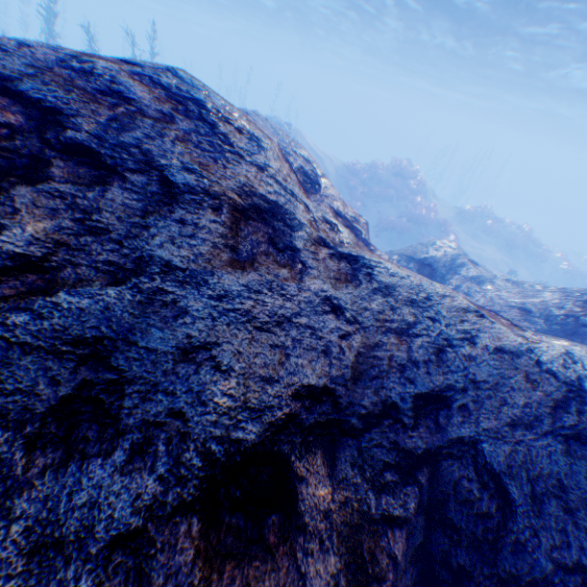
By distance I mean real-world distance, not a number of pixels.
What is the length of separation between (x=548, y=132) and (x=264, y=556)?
64193mm

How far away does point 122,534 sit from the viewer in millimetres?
1442

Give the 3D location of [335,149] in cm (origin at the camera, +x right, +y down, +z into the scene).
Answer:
(1014, -3449, 7395)

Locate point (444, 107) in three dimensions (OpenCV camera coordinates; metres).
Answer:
(26.63, -32.88, 54.63)

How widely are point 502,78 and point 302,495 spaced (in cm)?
3775

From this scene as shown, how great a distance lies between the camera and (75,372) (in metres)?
1.62

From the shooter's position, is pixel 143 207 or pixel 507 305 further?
pixel 507 305

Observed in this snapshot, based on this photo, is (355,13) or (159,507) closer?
(159,507)

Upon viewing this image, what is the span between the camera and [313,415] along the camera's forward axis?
2.22 meters

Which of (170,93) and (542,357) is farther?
(542,357)

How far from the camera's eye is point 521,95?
103 feet

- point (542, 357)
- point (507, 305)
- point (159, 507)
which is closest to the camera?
point (159, 507)

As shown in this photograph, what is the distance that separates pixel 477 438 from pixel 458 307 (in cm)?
135

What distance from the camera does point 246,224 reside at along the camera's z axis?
97.8 inches

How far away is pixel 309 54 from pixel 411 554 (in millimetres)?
57564

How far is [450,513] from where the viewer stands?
97.5 inches

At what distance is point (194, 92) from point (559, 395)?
4.41 m

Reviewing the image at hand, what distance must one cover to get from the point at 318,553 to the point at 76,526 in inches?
52.7

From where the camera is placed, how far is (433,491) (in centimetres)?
252

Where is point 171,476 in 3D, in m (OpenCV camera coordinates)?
(-0.64, 0.97, 1.61)

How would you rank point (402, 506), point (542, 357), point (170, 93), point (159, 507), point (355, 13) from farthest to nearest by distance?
point (355, 13) > point (542, 357) > point (170, 93) > point (402, 506) > point (159, 507)

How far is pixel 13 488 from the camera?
4.48 feet

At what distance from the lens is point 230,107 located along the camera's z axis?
323cm
